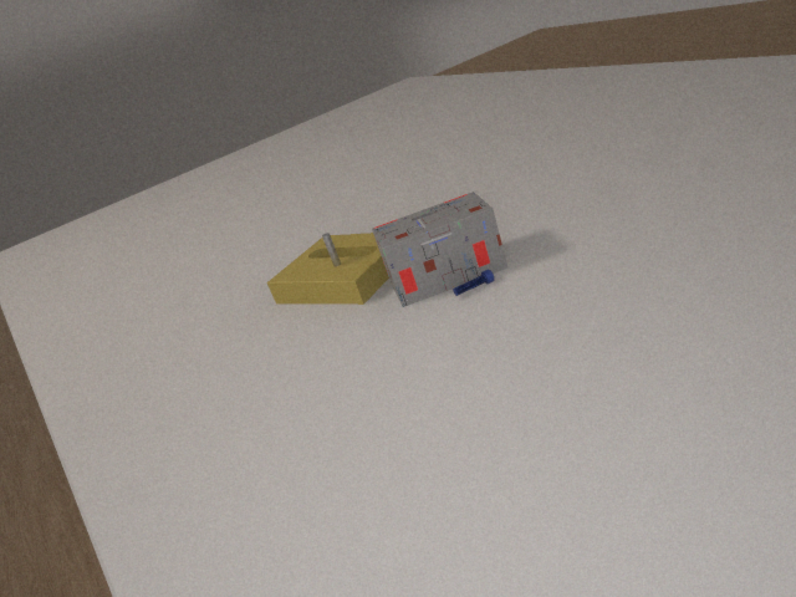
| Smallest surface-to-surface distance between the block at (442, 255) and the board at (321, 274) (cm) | 0.7 |
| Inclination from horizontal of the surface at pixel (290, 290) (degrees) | 90 |
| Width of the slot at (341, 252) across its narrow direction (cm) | 1.7 |
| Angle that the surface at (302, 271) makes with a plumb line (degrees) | 90 |
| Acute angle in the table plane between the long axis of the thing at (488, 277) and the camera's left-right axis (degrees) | 22 |
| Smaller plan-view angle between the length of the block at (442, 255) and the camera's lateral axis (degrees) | 12 |
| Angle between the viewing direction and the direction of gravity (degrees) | 64 |
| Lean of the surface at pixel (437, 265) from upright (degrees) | 0 |
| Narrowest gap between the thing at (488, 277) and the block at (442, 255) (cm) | 0.6 |
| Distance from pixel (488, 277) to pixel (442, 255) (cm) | 3.5 |
